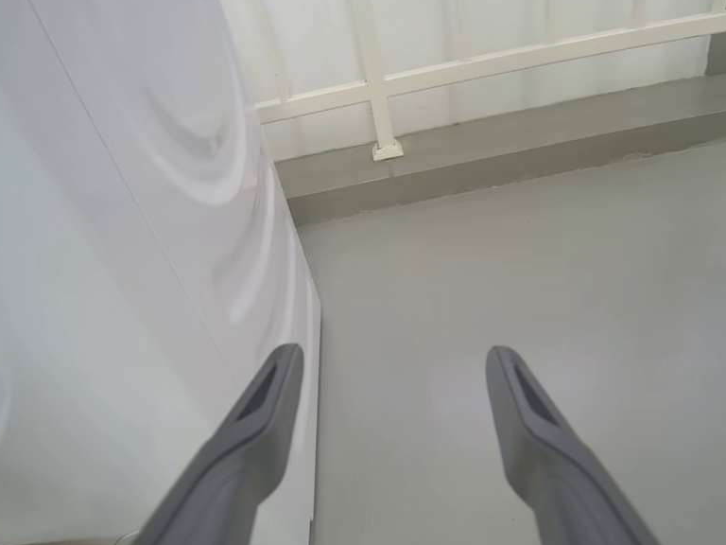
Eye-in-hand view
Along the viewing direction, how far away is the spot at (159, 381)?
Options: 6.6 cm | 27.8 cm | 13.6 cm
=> 27.8 cm
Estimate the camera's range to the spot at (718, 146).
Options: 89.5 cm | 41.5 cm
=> 89.5 cm
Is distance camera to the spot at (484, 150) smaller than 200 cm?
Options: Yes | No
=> Yes
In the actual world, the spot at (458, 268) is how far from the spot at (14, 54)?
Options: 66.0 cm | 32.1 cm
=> 66.0 cm
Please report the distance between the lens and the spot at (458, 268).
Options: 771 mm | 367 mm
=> 771 mm
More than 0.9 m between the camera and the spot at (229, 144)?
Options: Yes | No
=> No
